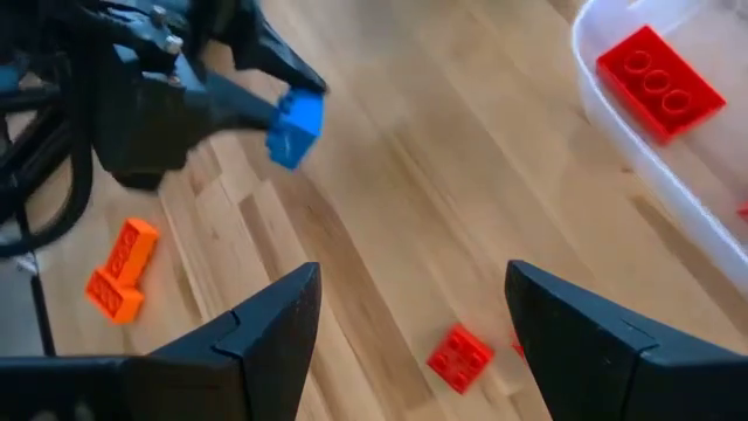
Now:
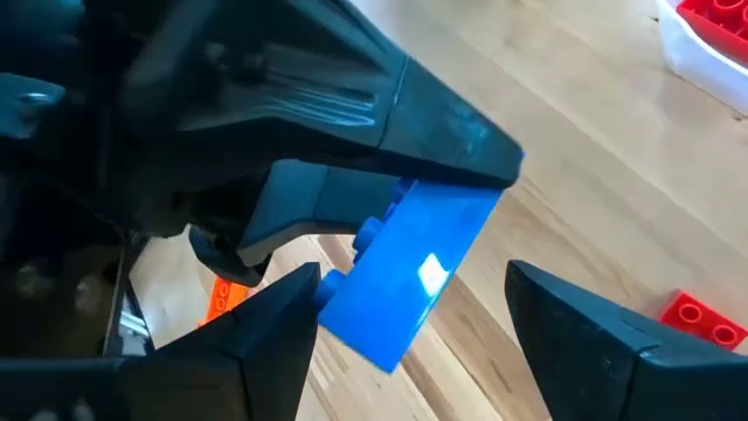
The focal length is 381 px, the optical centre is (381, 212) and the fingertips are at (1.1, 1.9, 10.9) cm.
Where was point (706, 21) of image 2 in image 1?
[614, 78]
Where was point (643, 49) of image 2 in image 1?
[564, 89]
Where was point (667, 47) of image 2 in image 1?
[581, 93]
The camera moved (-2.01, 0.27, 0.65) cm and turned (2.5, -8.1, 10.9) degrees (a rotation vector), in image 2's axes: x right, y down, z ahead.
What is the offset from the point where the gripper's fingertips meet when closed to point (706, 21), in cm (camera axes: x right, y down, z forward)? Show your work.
Match in image 1: (614, 78)
Lens distortion: small
With the camera's turn undone = (614, 78) rotated by (-2.5, 8.1, -10.9) degrees = (658, 34)
Parallax in x = 658 - 706 = -48 px
Pixels from centre = 658 - 381 = 277 px
Depth = (focal length * move right - pixels from centre * move ahead) / parallax = (381 * (-2.01) - 277 * 0.65) / (-48) = (-765.81 - 180.05) / (-48) = -945.86 / (-48) = 19.7 cm
Right of the camera ≈ 17.0 cm
Down from the camera ≈ -10.0 cm
From the fingertips = (right, down, depth) - fingertips = (17.0, -10.0, 19.7) - (1.1, 1.9, 10.9) = (15.9, -11.9, 8.8) cm
Between the fingers? no
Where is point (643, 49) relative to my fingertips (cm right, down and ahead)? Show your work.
Match in image 1: (564, 89)
Lens distortion: small
With the camera's turn undone = (564, 89) rotated by (-2.5, 8.1, -10.9) degrees = (604, 59)
Parallax in x = 604 - 643 = -39 px
Pixels from centre = 604 - 381 = 223 px
Depth = (focal length * move right - pixels from centre * move ahead) / parallax = (381 * (-2.01) - 223 * 0.65) / (-39) = (-765.81 - 144.95) / (-39) = -910.76 / (-39) = 23.4 cm
Right of the camera ≈ 16.3 cm
Down from the camera ≈ -10.2 cm
From the fingertips = (right, down, depth) - fingertips = (16.3, -10.2, 23.4) - (1.1, 1.9, 10.9) = (15.2, -12.1, 12.5) cm
Between the fingers? no
